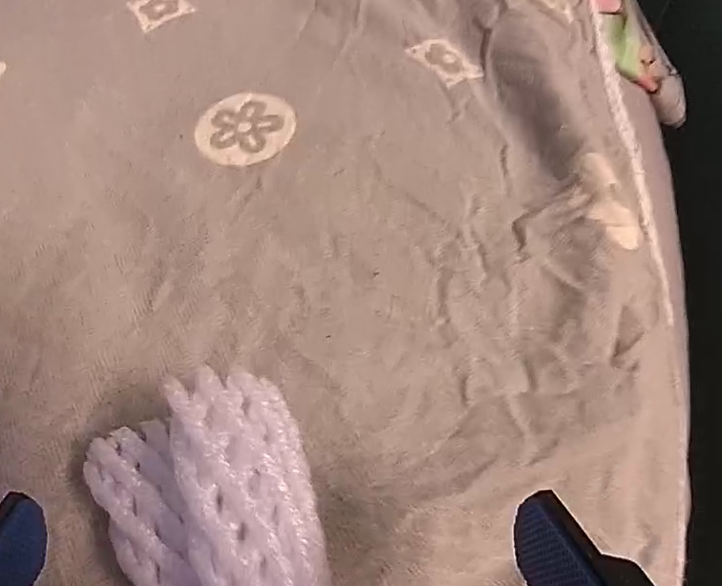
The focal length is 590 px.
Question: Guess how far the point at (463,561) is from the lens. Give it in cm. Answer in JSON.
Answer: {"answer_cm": 14.5}

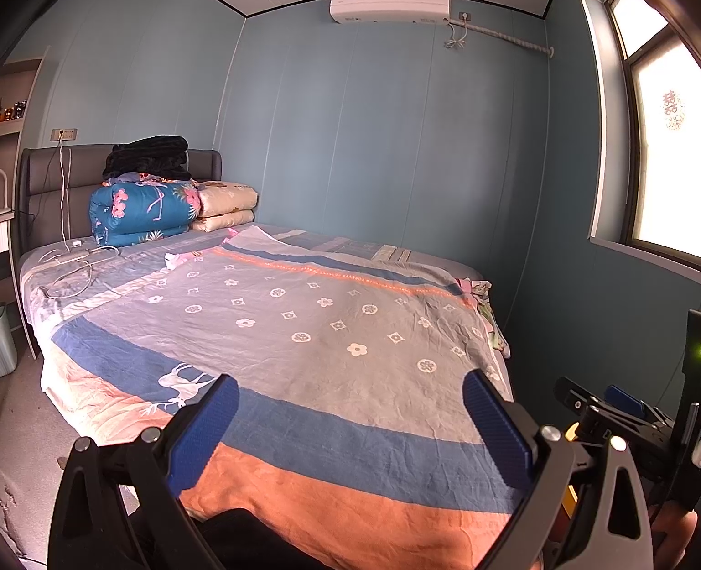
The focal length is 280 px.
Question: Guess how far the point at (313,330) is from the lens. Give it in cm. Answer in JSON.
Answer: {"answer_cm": 67.9}

